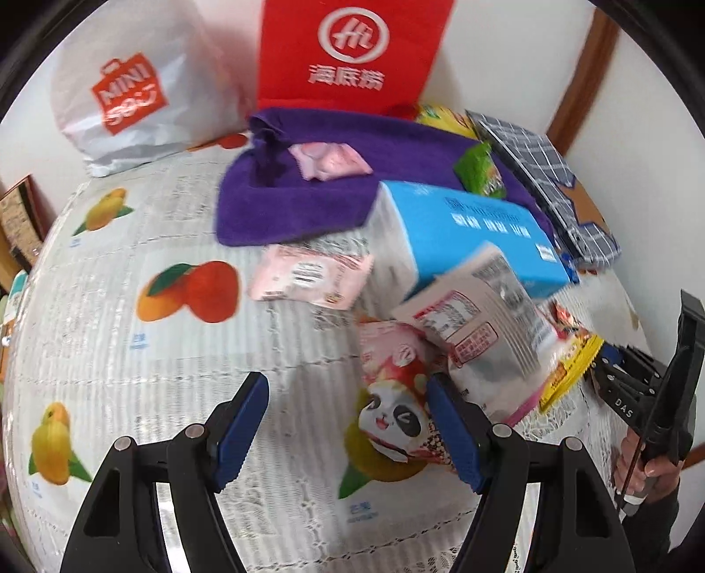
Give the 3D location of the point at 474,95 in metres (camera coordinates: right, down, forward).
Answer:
(0.263, -0.437, 0.387)

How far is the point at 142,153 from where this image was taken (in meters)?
0.230

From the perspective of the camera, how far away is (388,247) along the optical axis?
0.570ft

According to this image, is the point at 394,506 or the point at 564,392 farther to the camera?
the point at 564,392

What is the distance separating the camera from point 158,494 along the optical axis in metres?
0.097

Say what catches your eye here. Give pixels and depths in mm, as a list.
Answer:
- panda packet [394,396]: 111 mm
- blue tissue pack [463,229]: 158 mm
- silver pouch [480,334]: 101 mm
- purple towel [308,194]: 184 mm
- pink sachet [308,277]: 167 mm

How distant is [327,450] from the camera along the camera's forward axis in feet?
0.438

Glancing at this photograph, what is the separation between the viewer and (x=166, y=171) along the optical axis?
0.773 feet

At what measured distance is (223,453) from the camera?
66 mm

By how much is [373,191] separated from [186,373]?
0.186 m

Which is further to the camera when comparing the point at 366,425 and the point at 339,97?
the point at 339,97

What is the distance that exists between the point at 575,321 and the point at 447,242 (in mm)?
217

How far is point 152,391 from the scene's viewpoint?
12.9 centimetres

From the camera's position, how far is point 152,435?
116 mm

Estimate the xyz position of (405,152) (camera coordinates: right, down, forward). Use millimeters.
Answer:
(78, -209, 320)

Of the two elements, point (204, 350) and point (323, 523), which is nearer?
point (323, 523)

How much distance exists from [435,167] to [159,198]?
335mm

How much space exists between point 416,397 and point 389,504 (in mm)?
70
